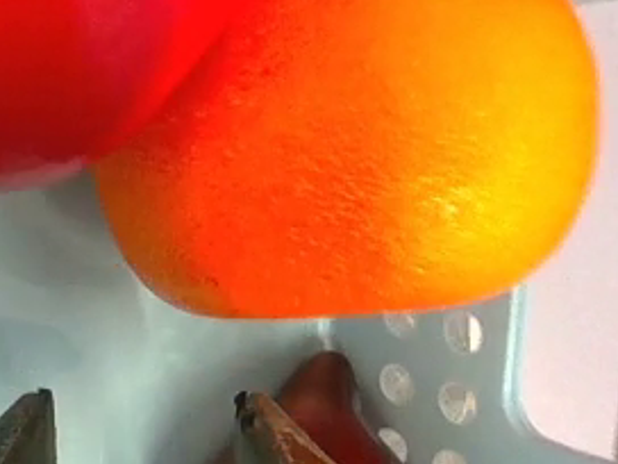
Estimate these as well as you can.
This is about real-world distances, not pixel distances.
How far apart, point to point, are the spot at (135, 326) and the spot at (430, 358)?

6.2 cm

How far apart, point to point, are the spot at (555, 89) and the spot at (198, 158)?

4.9 cm

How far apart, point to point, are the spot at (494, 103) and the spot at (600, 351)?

15.0 cm

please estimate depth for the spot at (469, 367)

18.3 cm

